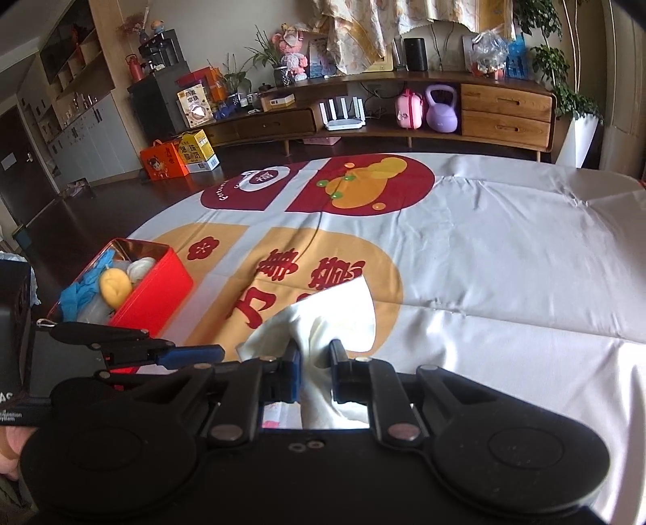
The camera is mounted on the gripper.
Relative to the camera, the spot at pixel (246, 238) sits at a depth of 17.0 inches.
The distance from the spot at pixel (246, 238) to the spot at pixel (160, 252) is 5.0 inches.
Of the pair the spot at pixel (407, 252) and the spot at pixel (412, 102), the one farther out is the spot at pixel (412, 102).
